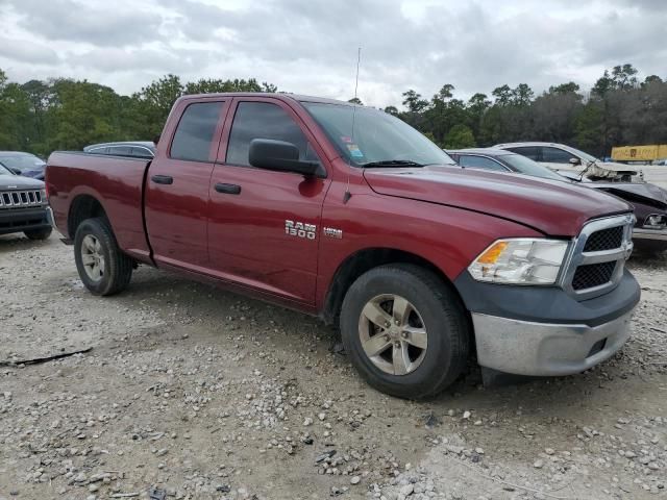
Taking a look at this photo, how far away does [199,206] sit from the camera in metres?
4.02

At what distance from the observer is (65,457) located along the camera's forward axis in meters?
2.60

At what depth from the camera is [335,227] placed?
128 inches

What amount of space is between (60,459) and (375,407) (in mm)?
1692

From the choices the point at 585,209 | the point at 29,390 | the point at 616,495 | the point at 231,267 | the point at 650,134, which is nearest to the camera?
the point at 616,495

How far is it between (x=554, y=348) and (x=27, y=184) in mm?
8525

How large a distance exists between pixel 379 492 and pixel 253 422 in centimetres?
89

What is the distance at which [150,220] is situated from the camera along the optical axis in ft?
14.7

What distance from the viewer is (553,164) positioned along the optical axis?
11.1 meters

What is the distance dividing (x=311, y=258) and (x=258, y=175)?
2.47 feet

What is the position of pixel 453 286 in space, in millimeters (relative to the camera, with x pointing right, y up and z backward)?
(677, -208, -2924)

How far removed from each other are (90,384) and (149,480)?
46.9 inches

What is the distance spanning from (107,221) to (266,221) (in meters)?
2.39

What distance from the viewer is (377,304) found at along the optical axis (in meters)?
3.14

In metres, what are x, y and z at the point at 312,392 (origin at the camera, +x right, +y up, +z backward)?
(-0.14, -0.91, -3.31)

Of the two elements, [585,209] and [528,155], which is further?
[528,155]

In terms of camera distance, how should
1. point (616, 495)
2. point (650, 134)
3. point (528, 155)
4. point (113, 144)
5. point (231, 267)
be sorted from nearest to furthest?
1. point (616, 495)
2. point (231, 267)
3. point (528, 155)
4. point (113, 144)
5. point (650, 134)

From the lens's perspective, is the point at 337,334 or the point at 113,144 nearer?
the point at 337,334

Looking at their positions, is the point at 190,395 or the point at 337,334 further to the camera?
the point at 337,334

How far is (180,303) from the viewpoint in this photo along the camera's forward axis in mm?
5051

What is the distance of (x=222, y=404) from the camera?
3.15 metres

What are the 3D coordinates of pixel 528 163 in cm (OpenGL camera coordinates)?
(303, 135, -806)

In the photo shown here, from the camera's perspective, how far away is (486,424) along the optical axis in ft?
9.66
